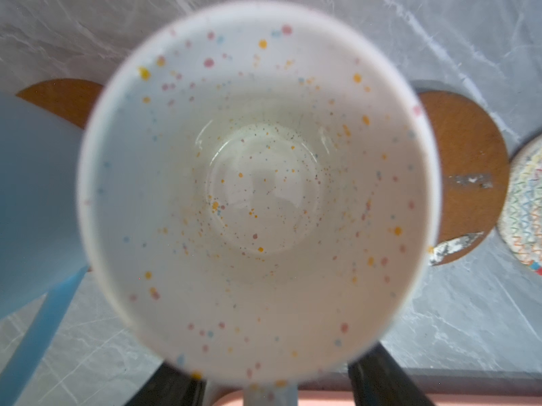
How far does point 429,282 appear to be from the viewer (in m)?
0.167

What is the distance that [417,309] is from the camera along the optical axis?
0.169 meters

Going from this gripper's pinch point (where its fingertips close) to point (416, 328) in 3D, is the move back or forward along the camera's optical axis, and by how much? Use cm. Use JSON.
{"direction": "forward", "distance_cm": 7.5}

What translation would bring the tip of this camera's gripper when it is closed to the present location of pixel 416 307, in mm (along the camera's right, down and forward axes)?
(107, 24, 74)

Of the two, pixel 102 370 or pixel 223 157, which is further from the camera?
pixel 102 370

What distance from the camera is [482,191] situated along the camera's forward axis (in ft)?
0.492

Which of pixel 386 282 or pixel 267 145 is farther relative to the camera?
pixel 267 145

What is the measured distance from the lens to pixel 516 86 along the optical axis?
0.156 meters

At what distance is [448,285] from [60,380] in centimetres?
28.6

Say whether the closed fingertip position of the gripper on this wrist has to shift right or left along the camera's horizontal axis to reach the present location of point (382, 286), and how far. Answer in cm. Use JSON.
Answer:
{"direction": "right", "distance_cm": 3.0}

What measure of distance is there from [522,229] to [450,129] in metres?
0.091

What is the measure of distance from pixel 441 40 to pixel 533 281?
184mm

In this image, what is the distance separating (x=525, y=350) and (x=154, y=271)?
0.272 m

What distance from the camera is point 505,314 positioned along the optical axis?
0.561 feet

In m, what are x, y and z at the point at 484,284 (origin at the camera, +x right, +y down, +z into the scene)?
(0.163, 0.058, 0.168)

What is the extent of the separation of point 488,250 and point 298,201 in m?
0.153

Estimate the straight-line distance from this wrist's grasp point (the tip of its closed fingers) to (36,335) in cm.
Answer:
11.0

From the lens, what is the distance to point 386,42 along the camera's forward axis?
151 millimetres

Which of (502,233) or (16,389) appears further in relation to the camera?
(502,233)

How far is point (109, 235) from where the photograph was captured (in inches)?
2.38

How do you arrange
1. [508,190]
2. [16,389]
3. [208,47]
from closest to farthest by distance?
[208,47], [16,389], [508,190]

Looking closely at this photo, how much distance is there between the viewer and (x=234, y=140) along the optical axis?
13.5 centimetres

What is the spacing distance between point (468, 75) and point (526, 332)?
0.189 metres

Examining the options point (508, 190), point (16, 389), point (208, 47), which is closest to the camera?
point (208, 47)

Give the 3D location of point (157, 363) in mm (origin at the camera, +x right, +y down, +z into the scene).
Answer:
(-81, 106, 167)

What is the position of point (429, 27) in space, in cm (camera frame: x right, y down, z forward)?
(10.9, -11.3, 15.0)

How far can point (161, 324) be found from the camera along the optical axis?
0.206 feet
